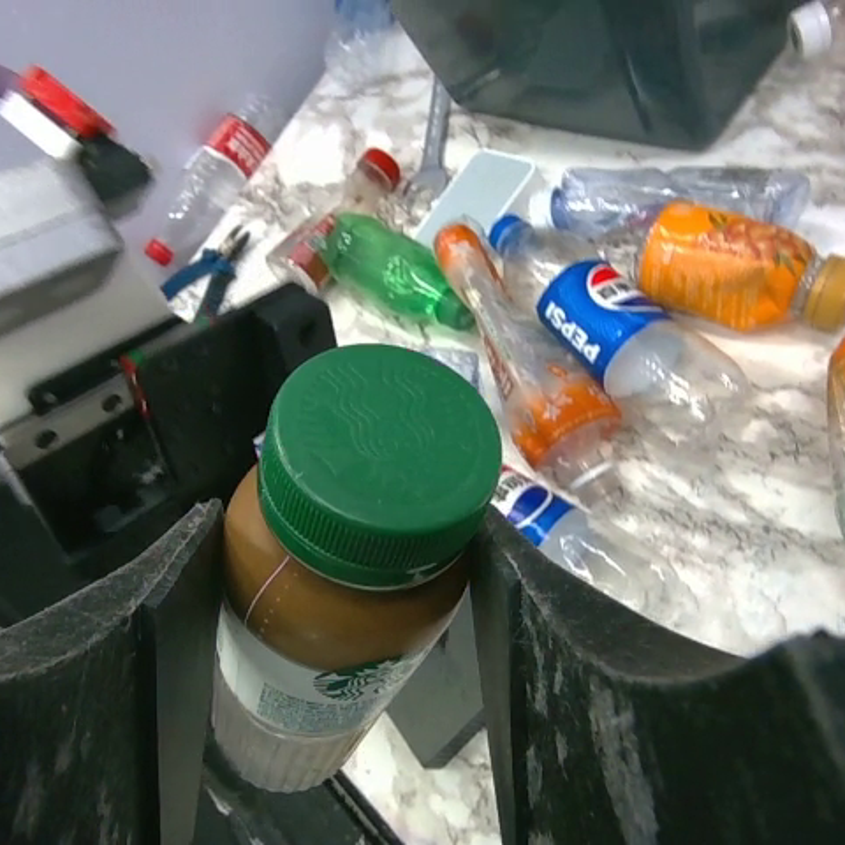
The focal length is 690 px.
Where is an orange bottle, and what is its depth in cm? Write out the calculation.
Position in the image: (743, 273)
Endpoints: (712, 321), (746, 218)
Size in pixels = sqrt((746 - 712)^2 + (321 - 218)^2) = 108 px
True size: about 6.0 cm
Depth = focal length * true size / size in pixels = 690 * 6.0 / 108 = 38.3 cm
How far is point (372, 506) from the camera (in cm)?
10.5
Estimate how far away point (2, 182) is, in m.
0.146
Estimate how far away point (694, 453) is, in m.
0.414
